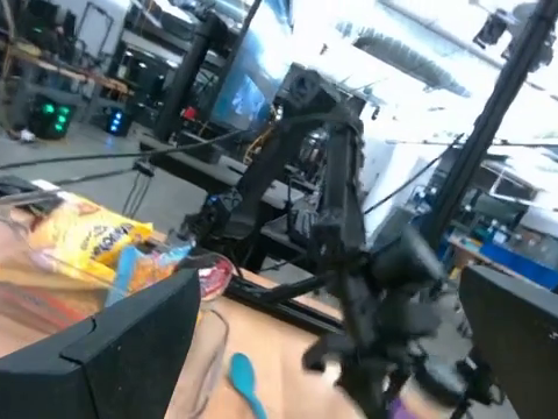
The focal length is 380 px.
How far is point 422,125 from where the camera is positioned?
4.891 m

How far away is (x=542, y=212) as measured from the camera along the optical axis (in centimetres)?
467.4

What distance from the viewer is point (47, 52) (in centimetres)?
452.9

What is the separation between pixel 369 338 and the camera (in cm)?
40.9

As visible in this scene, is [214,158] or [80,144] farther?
[80,144]

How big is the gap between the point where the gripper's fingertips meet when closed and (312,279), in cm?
59.0

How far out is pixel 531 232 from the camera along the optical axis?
15.546 ft

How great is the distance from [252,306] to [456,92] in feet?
15.845

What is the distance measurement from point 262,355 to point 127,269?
246 millimetres

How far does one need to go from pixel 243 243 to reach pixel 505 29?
372.9cm

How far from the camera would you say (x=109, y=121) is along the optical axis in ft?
17.416

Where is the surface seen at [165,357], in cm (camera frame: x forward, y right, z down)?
(8.6, -2.6, 3.4)

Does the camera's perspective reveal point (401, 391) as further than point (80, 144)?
No

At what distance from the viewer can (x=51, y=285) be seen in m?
0.391

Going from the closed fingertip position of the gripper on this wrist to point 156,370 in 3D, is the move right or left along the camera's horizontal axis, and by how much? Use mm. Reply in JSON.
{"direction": "left", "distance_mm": 41}

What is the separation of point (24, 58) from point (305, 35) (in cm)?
320.1

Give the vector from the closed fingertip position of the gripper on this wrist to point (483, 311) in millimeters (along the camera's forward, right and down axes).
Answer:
(-16, 38, 6)

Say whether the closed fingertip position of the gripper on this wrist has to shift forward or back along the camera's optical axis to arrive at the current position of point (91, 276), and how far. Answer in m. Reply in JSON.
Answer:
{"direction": "forward", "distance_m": 0.282}

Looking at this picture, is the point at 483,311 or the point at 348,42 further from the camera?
the point at 348,42

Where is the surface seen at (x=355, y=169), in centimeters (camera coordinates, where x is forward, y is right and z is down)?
(52.7, 10.7, -5.6)

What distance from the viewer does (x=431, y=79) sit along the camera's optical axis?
4.554 meters

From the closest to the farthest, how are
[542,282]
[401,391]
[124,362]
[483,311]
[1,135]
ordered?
1. [124,362]
2. [483,311]
3. [401,391]
4. [542,282]
5. [1,135]

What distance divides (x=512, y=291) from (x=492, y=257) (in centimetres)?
452.7

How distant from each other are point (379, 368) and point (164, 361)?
35.8 centimetres

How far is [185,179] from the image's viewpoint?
3.512 feet

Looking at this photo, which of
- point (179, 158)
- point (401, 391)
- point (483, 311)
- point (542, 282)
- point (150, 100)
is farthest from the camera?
point (150, 100)

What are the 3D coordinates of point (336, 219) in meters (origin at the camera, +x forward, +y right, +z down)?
(0.497, 0.076, 0.013)
